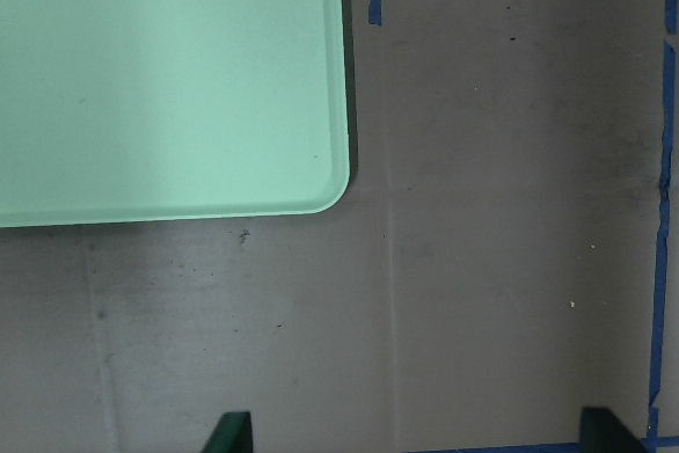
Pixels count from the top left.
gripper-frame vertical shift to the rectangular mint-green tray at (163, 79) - up: 14.8 cm
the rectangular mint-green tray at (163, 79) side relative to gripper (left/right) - left
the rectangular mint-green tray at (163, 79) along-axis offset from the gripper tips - 27.4 cm
